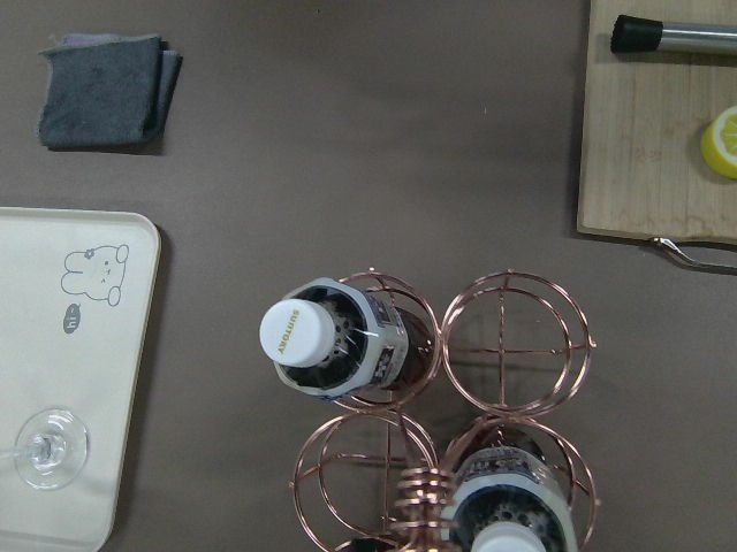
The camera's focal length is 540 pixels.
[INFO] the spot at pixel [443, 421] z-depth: 17.6 inches.
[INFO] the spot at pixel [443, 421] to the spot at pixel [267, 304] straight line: 7.3 inches.
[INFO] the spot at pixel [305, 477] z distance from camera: 17.6 inches.
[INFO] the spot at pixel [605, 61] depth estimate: 19.6 inches.
